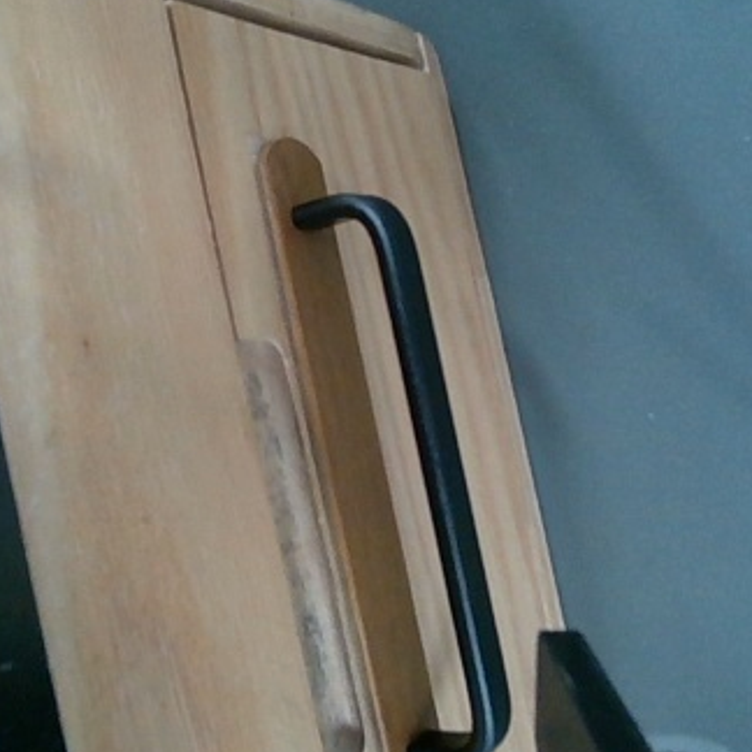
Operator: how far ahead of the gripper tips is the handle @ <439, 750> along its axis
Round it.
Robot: 3 inches.
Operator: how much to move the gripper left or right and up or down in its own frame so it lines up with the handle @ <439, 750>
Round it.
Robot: Right by 2 inches, down by 3 inches.
